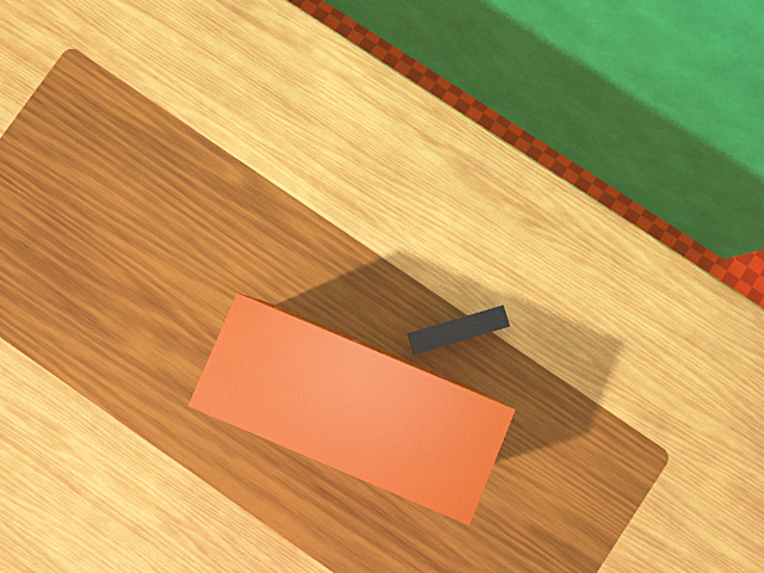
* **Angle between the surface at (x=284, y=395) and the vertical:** 90 deg
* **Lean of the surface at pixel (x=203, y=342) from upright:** 90 deg
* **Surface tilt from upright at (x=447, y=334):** 90 deg
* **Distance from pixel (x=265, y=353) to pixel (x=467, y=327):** 18 cm
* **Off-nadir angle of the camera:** 4 deg
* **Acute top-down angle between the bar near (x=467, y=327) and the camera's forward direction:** 75 deg
